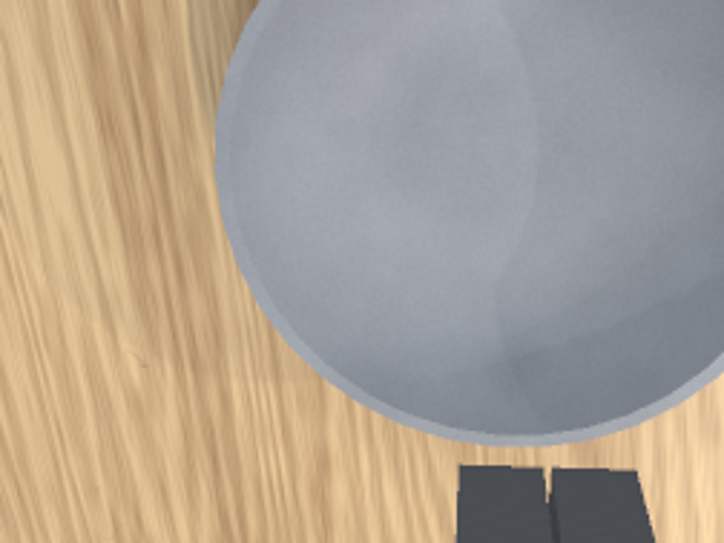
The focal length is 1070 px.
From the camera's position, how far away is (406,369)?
0.23 metres

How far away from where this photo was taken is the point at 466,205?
0.23m

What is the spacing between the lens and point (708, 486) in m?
0.24

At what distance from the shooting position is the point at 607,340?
0.733 ft

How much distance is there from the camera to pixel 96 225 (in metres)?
0.25

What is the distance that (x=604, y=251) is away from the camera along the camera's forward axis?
22.4cm

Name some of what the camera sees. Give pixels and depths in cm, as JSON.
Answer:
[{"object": "bowl", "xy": [515, 156], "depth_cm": 22.0}]

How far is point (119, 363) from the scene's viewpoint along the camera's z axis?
0.858 ft

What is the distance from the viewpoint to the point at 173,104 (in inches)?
9.21
